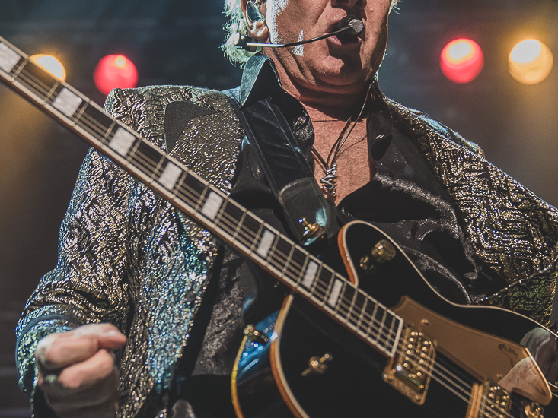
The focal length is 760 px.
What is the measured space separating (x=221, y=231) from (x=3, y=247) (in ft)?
24.9

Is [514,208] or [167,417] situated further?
[514,208]

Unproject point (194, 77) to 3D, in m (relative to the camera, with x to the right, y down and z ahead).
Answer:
(-0.78, -1.21, 7.19)

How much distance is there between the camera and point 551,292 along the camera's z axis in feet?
7.30

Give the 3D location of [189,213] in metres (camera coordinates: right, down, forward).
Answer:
(-0.18, 0.01, 1.54)

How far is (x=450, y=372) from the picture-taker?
1.65 meters

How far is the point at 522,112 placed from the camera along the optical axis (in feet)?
25.6

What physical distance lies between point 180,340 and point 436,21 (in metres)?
6.11

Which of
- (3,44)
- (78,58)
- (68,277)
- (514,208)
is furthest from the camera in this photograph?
(78,58)

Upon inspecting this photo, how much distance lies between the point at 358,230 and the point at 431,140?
81cm

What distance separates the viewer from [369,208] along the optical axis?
2123 mm

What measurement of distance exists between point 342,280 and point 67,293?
668 mm

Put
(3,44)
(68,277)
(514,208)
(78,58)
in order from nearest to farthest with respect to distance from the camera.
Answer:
(3,44), (68,277), (514,208), (78,58)

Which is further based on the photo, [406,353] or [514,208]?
[514,208]

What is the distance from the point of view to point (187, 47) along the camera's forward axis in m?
7.15

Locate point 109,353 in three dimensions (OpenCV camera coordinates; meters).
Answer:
(-0.33, 0.28, 1.48)

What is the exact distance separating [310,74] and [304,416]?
49.2 inches

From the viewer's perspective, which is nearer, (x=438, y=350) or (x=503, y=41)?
(x=438, y=350)

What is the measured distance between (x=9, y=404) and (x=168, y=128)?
737 centimetres

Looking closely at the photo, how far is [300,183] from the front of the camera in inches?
72.8

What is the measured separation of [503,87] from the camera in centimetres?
743

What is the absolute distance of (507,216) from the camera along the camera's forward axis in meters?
2.21

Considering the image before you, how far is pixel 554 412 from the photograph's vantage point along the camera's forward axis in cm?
180
